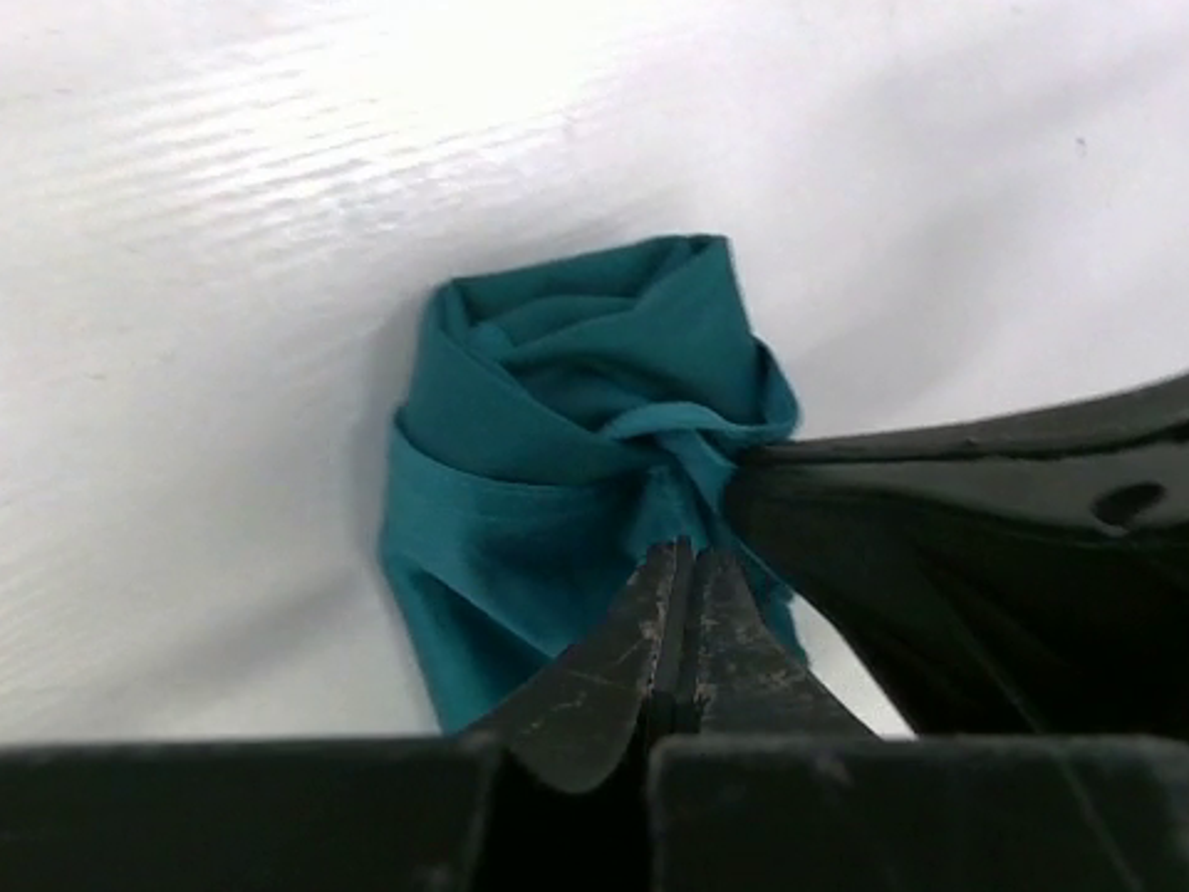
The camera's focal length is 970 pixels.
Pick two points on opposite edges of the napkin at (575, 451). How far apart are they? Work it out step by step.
Real size ≈ 8.3 cm
Opposite edges: (382, 537), (776, 363)
Size in pixels = √((776 − 382)² + (537 − 363)²) = 431 px
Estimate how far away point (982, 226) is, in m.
0.270
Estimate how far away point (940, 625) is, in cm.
15.0
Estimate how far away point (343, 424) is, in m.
0.180
